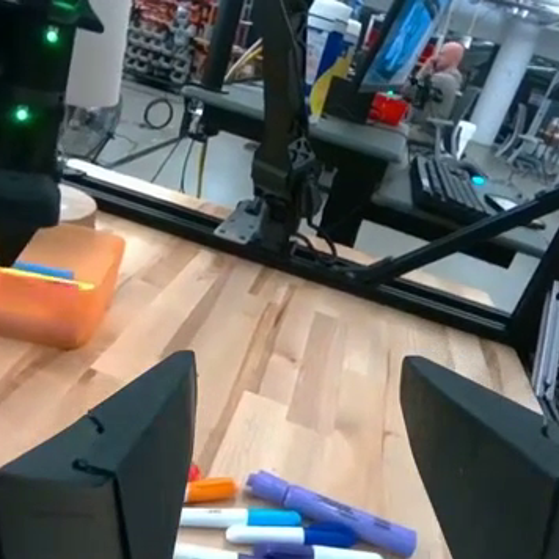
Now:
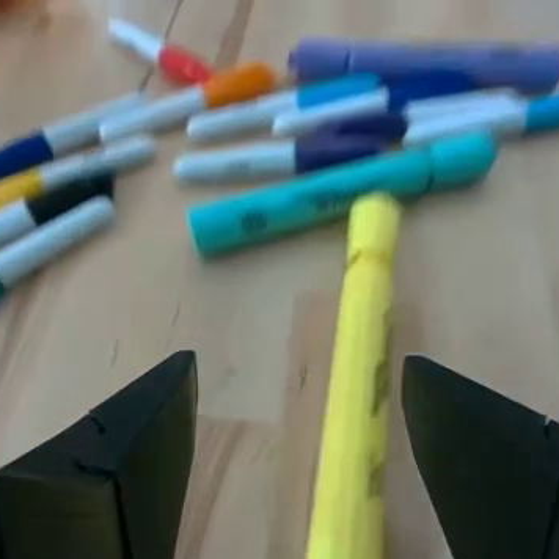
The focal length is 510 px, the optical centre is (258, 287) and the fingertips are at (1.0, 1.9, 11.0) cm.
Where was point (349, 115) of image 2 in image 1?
[277, 542]
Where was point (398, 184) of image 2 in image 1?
out of view
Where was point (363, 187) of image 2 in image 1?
out of view
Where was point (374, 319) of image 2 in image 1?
out of view
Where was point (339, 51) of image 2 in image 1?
[281, 486]
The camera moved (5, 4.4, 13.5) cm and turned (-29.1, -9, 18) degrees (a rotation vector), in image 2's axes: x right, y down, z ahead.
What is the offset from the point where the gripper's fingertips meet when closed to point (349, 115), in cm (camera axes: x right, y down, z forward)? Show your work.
In image 1: (277, 542)
Lens distortion: small
With the camera's turn undone = (277, 542) rotated by (29.1, 9, -18) degrees = (386, 242)
Parallax in y = 242 - 115 = 127 px
Pixels from centre = 242 - 287 = -45 px
Depth = (focal length × move down - pixels from centre × move ahead) / parallax = (510 × 4.4 - (-45) × 13.5) / 127 = (2244 - (-607.5)) / 127 = 2851.5 / 127 = 22.5 cm
Right of the camera = (x - centre x) × depth / focal length = (349 - 258) × 22.5 / 510 = 4.0 cm
Down from the camera = (y - centre y) × depth / focal length = (115 - 287) × 22.5 / 510 = -7.6 cm
From the fingertips = (right, down, depth) - fingertips = (4.0, -7.6, 22.5) - (1.0, 1.9, 11.0) = (3.0, -9.5, 11.5) cm
Between the fingers? no
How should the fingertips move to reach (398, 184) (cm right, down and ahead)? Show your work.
In image 1: out of view, so can't triangulate
Depth ≈ 19.0 cm
Right of the camera = (x - centre x) × depth / focal length = (398 - 258) × 19.0 / 510 = 5.2 cm
Down from the camera = (y - centre y) × depth / focal length = (184 - 287) × 19.0 / 510 = -3.8 cm
From the fingertips = (right, down, depth) - fingertips = (5.2, -3.8, 19.0) - (1.0, 1.9, 11.0) = (4.2, -5.7, 8.0) cm
Between the fingers? no
